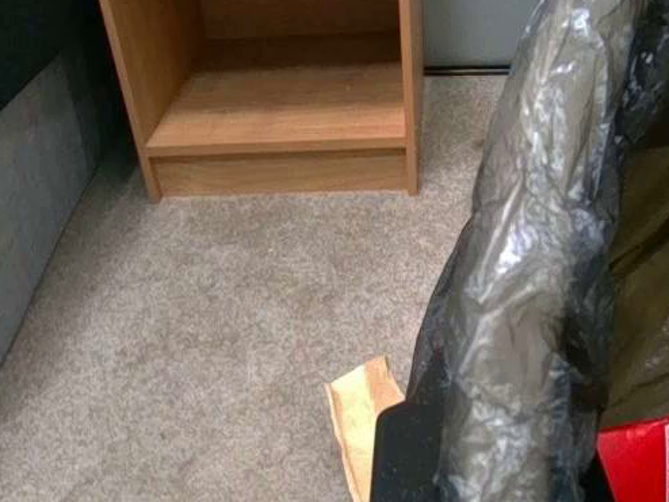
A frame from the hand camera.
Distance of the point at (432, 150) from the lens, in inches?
around 36.4 in

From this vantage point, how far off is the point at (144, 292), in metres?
around 0.803 m

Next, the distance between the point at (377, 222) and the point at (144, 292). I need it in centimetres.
around 28.2 cm

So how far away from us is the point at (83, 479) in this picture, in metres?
around 0.632 m

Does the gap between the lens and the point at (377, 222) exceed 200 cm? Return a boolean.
false

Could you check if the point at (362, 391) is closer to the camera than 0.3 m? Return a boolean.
false

